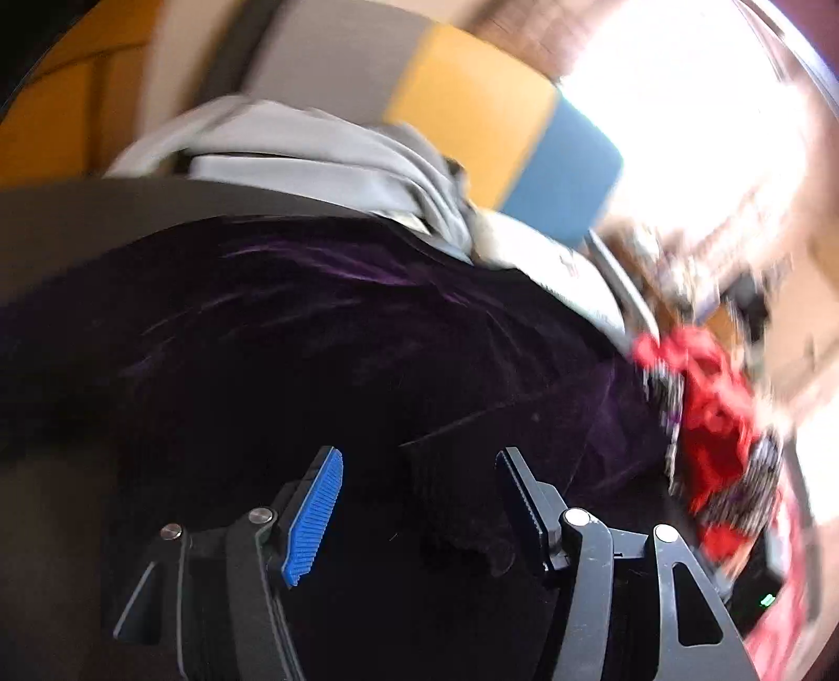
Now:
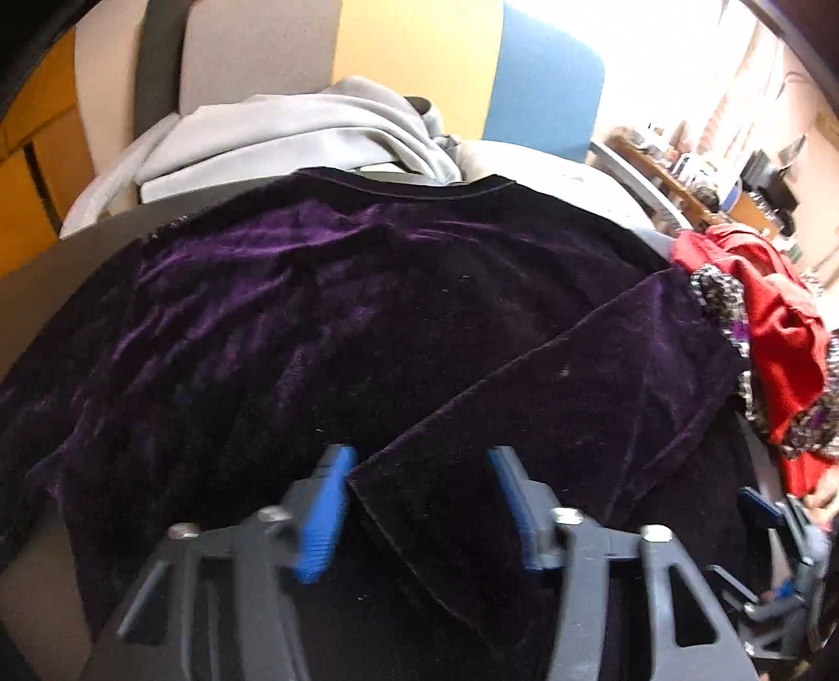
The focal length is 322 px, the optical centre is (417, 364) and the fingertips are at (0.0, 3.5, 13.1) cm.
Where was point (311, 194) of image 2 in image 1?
[377, 238]
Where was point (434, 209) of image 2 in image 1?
[461, 278]
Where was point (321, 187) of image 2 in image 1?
[386, 235]
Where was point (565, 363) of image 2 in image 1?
[537, 412]
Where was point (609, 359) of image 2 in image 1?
[568, 415]
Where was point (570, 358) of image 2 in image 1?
[542, 409]
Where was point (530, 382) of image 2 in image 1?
[514, 418]
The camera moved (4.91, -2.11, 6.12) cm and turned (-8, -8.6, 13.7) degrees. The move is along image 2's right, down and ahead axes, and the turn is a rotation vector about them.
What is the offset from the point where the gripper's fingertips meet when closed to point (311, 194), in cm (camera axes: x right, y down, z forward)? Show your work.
Same point in image 1: (377, 238)
Lens distortion: too large to triangulate
Depth ≈ 19.7 cm
Right of the camera ≈ -7.6 cm
Down from the camera ≈ -12.1 cm
From the fingertips = (right, down, depth) - fingertips = (-7.6, -12.1, 19.7) - (0.0, 3.5, 13.1) = (-7.6, -15.6, 6.6) cm
Between the fingers? no
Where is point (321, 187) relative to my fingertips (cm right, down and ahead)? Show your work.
Same point in image 1: (386, 235)
Lens distortion: too large to triangulate
Depth ≈ 19.9 cm
Right of the camera ≈ -6.9 cm
Down from the camera ≈ -12.8 cm
From the fingertips = (right, down, depth) - fingertips = (-6.9, -12.8, 19.9) - (0.0, 3.5, 13.1) = (-6.9, -16.3, 6.8) cm
Between the fingers? no
